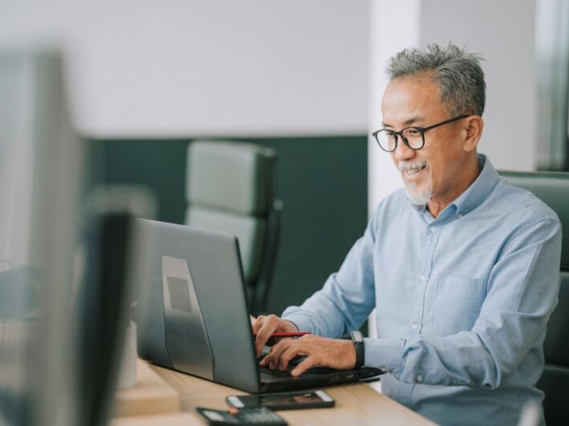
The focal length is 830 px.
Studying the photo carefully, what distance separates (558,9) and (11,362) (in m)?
3.20

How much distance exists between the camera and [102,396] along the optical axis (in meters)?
0.57

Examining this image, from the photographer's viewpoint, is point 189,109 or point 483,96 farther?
point 189,109

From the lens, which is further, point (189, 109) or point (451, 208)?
point (189, 109)

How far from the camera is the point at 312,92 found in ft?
12.7

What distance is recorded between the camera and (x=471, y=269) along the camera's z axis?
5.68ft

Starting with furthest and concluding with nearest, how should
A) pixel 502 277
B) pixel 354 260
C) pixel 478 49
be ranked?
pixel 478 49, pixel 354 260, pixel 502 277

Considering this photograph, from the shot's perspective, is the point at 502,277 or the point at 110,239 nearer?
the point at 110,239

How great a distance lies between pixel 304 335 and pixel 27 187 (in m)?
1.15

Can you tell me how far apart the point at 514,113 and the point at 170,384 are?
1845mm

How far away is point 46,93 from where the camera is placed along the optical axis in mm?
463

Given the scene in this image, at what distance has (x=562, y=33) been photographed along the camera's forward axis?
131 inches

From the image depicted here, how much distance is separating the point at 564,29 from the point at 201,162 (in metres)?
1.64

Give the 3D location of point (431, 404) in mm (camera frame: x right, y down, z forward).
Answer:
(306, 399, 1711)

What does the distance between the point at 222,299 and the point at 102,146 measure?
0.98 m

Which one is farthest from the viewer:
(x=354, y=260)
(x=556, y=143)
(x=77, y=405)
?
(x=556, y=143)

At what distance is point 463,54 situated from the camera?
1.84 m

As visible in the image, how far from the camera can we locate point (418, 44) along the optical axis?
2810mm

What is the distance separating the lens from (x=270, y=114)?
3789 mm

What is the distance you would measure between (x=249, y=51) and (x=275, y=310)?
1.18 metres

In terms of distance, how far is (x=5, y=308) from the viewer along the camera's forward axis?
1.81 feet

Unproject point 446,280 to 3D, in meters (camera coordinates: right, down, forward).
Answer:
(0.35, 0.14, 1.75)

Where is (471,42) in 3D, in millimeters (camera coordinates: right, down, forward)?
(639, -582, 2813)
